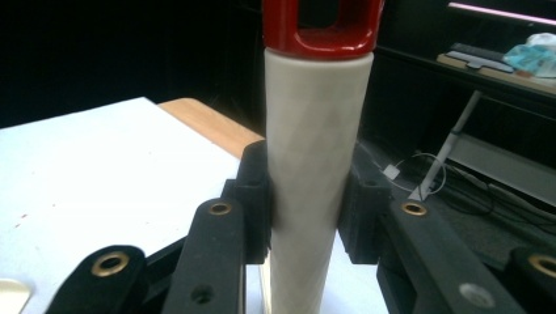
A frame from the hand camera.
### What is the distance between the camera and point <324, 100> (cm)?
7 cm.

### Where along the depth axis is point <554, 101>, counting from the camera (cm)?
71 cm.

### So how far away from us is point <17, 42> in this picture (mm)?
810 mm.

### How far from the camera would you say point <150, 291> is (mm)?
62 mm.

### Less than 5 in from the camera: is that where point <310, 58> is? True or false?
True.

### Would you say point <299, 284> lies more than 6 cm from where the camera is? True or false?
True.

